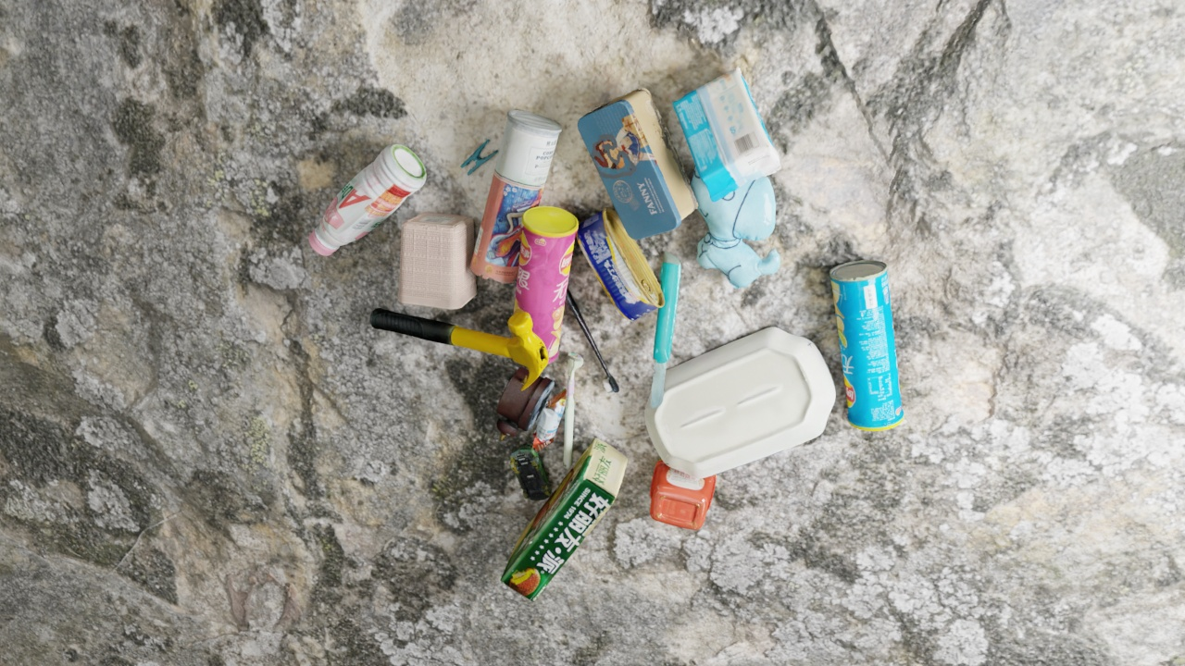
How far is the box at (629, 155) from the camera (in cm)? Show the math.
Edge pixels: (611, 101), (668, 231)
Physical span parallel to the image plane ~ 17.5 cm
Span in the image = sqrt((668 - 611)**2 + (231 - 101)**2) = 142 px
Focal length ~ 850 px
Depth = focal length * physical span / span in the image = 850 * 17.5 / 142 = 104.8 cm
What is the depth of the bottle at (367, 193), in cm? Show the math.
Edge pixels: (314, 251), (416, 155)
Physical span parallel to the image plane ~ 19.0 cm
Span in the image = sqrt((416 - 314)**2 + (251 - 155)**2) = 140 px
Depth = focal length * physical span / span in the image = 850 * 19.0 / 140 = 115.4 cm
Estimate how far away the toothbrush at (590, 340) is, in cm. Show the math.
Edge pixels: (568, 290), (615, 392)
Physical span parallel to the image plane ~ 15.7 cm
Span in the image = sqrt((615 - 568)**2 + (392 - 290)**2) = 112 px
Depth = focal length * physical span / span in the image = 850 * 15.7 / 112 = 119.2 cm
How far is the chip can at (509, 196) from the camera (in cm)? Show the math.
Edge pixels: (535, 114), (490, 279)
Physical span parallel to the image plane ~ 22.3 cm
Span in the image = sqrt((535 - 490)**2 + (279 - 114)**2) = 171 px
Depth = focal length * physical span / span in the image = 850 * 22.3 / 171 = 110.8 cm
